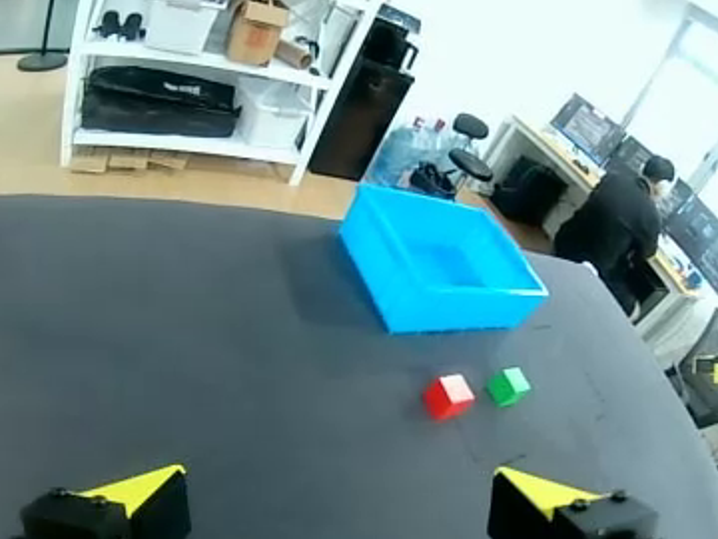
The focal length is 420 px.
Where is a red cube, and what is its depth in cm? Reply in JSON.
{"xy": [449, 396], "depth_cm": 35.9}
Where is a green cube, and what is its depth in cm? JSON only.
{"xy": [507, 386], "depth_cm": 40.9}
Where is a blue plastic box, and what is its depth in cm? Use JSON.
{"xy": [441, 270], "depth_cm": 54.0}
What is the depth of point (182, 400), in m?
0.28
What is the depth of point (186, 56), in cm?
127.6
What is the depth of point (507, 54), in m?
2.08
